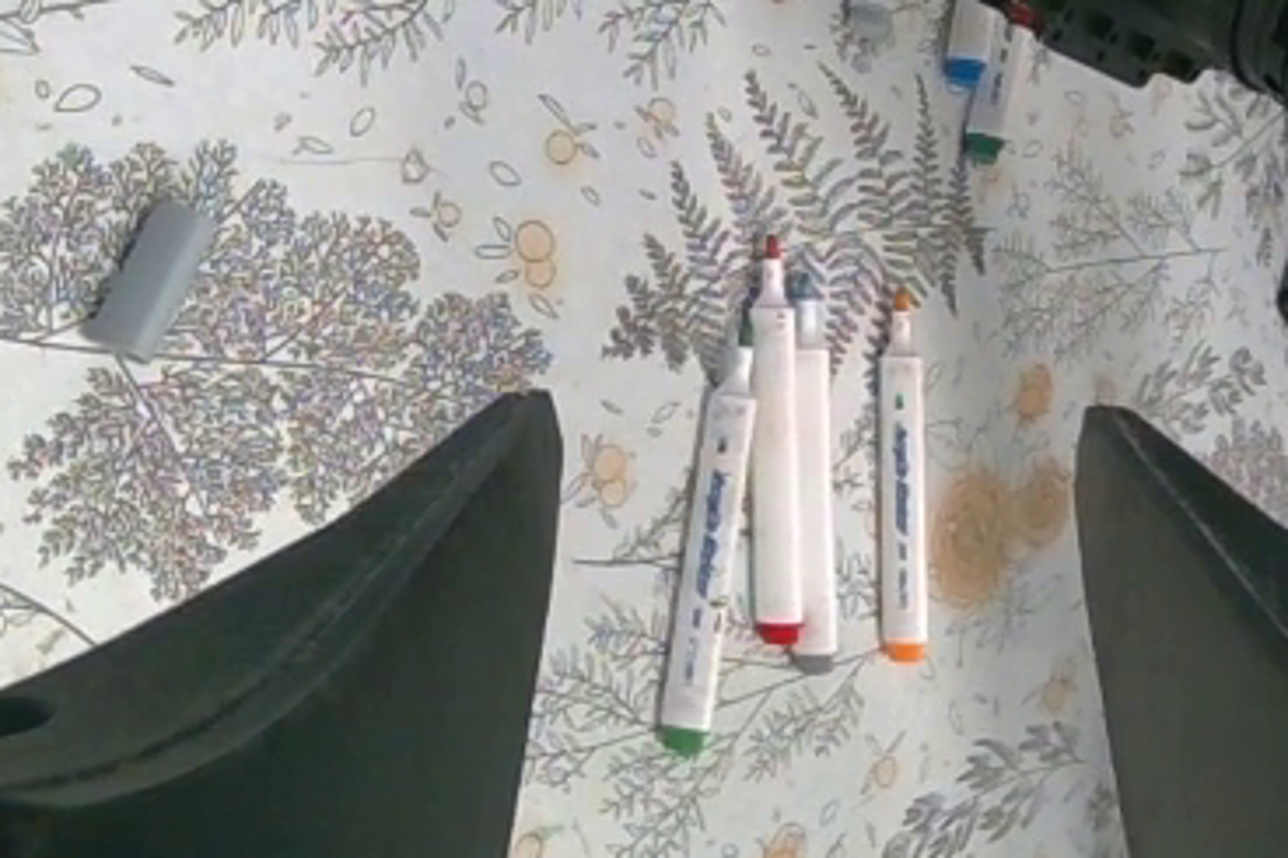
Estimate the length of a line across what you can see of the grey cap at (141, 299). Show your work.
Real size ≈ 3.1 cm
Edge pixels: (113, 352), (192, 208)
Apparent size = sqrt((192 - 113)^2 + (352 - 208)^2) = 164 px
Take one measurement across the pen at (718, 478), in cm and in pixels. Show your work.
Real size ≈ 10.9 cm
Edge pixels: (682, 750), (739, 330)
Apparent size = sqrt((739 - 682)^2 + (750 - 330)^2) = 424 px
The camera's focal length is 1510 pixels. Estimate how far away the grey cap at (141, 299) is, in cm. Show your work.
Depth = focal length * real size / apparent size = 1510 * 3.1 / 164 = 28.5 cm
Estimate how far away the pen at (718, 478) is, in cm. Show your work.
Depth = focal length * real size / apparent size = 1510 * 10.9 / 424 = 38.8 cm
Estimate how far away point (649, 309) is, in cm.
38.7
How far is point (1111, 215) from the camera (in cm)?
54.7
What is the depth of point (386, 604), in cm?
9.3
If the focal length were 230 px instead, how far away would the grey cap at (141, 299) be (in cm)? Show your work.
Depth = focal length * real size / apparent size = 230 * 3.1 / 164 = 4.3 cm
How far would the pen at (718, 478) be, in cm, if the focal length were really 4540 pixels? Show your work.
Depth = focal length * real size / apparent size = 4540 * 10.9 / 424 = 116.7 cm
